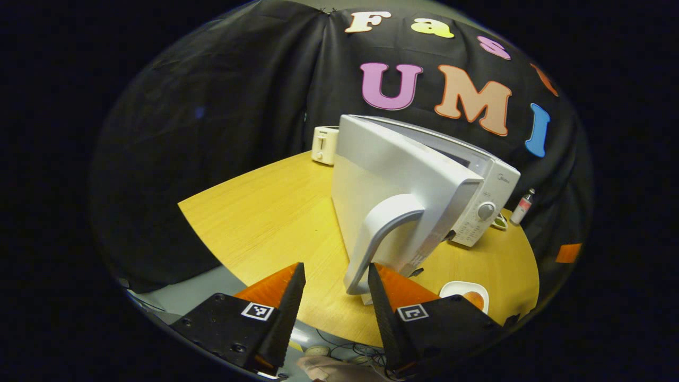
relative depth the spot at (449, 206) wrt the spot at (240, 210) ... -280 mm
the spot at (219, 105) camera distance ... 464 mm
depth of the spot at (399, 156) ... 137 mm
